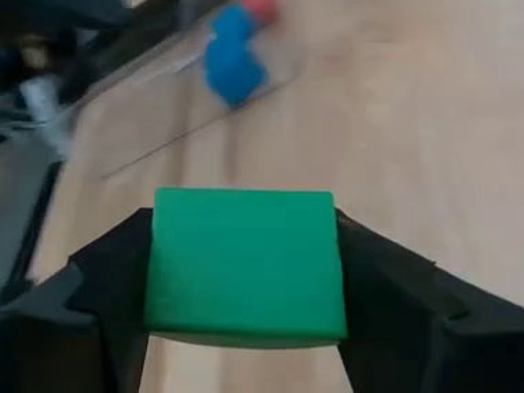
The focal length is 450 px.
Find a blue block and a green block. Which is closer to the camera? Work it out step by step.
Blue block: pixel (235, 74), depth ~ 32.8 cm
Green block: pixel (245, 263), depth ~ 8.8 cm
Compare the depths: 8.8 < 32.8
Closer: green block
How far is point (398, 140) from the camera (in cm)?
23.8
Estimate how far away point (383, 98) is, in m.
0.260
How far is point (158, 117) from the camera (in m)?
0.412
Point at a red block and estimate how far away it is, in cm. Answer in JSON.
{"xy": [257, 0], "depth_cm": 35.9}
